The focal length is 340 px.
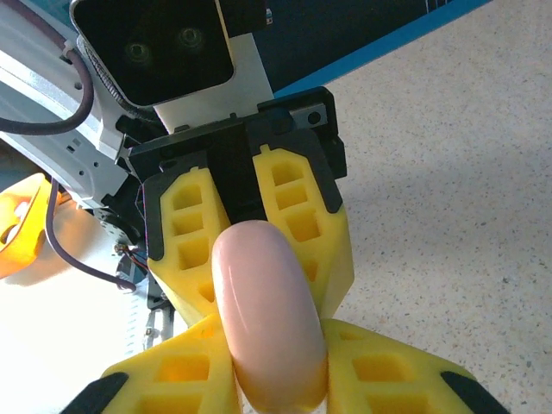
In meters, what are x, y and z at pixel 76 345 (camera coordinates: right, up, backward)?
(-0.292, -0.196, -0.485)

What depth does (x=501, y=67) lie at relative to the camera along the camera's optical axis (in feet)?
1.552

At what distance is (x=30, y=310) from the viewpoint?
584mm

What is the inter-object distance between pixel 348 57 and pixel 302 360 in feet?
2.345

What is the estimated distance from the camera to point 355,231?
40.6 centimetres

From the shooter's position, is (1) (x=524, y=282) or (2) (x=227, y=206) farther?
(1) (x=524, y=282)

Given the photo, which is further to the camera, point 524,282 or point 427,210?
point 427,210

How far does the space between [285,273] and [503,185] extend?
1.249ft

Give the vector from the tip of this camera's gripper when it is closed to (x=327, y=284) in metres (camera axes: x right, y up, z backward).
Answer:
(0.013, 0.014, -0.002)

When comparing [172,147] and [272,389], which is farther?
[172,147]

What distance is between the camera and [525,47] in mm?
478

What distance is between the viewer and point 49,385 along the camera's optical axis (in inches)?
18.04

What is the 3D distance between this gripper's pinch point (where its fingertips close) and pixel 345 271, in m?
0.029

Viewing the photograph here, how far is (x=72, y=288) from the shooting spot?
57.3cm

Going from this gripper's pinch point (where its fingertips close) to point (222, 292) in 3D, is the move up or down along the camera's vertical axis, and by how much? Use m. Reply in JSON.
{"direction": "up", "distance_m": 0.017}

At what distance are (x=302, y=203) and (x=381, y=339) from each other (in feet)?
0.165

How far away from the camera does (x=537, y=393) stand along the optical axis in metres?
0.251

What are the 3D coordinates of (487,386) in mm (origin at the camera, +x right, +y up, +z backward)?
(167, -140, -265)

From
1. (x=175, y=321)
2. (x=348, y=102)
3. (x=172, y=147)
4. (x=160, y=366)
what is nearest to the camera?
(x=160, y=366)

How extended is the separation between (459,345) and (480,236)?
4.49 inches

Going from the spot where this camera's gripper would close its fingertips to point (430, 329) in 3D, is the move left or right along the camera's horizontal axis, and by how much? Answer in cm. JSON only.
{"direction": "right", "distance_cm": 13.9}

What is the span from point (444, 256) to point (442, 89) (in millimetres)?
283

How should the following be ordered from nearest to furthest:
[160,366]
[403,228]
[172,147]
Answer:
[160,366]
[172,147]
[403,228]

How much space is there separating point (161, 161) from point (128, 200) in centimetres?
30.1

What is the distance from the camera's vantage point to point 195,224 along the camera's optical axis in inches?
4.61

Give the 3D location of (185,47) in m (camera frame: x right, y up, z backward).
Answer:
(-0.030, 0.054, -0.111)

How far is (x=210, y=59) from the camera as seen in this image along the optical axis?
116 millimetres
